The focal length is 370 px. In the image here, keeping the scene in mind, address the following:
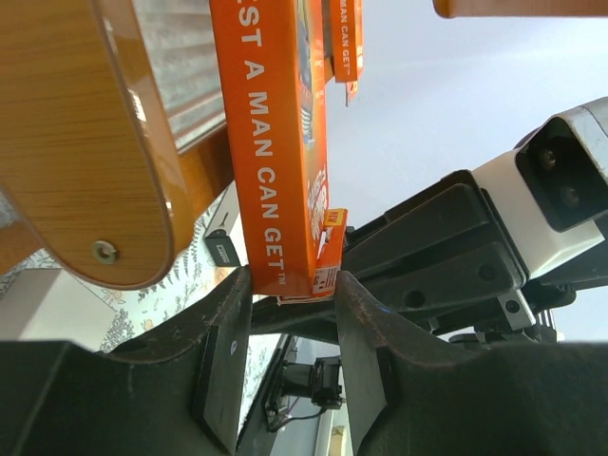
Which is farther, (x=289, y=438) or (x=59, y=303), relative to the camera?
(x=289, y=438)

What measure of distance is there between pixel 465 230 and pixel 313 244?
72mm

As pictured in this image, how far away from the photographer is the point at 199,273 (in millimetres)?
434

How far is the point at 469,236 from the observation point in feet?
0.56

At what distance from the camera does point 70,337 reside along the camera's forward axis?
22.1cm

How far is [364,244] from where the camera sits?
0.18 metres

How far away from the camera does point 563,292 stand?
23.0 centimetres

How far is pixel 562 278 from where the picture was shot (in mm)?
217

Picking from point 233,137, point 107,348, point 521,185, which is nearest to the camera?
point 233,137

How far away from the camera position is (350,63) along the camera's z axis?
38.4 cm

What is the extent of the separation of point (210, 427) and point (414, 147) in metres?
0.77

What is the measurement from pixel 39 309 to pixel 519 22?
0.80 meters

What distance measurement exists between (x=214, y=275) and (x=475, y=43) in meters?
0.62

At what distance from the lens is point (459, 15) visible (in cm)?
39.1

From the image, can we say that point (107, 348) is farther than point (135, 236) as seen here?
Yes

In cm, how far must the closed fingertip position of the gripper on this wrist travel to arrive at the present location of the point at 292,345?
67.5

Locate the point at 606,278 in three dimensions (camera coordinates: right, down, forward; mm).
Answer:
(181, 28, 215)

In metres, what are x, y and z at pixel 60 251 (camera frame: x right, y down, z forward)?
(-0.059, 0.005, 0.092)

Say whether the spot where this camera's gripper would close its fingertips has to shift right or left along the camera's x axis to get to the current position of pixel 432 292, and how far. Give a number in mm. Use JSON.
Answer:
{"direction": "right", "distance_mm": 63}

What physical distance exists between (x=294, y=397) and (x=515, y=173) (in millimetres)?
759

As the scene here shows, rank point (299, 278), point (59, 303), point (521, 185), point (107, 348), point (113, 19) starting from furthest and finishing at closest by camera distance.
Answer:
point (107, 348), point (59, 303), point (521, 185), point (299, 278), point (113, 19)

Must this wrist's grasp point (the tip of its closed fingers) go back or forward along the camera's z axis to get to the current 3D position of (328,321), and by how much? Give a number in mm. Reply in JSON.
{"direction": "forward", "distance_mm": 42}

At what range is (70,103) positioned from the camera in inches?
2.78

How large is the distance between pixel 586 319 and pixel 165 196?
37.89 inches

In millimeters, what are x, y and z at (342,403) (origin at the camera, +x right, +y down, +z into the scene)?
(82, 308, 664)

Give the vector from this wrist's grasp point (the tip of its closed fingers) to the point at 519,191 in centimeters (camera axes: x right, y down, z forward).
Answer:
(10.4, -3.6, 2.1)

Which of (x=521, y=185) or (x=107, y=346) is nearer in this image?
(x=521, y=185)
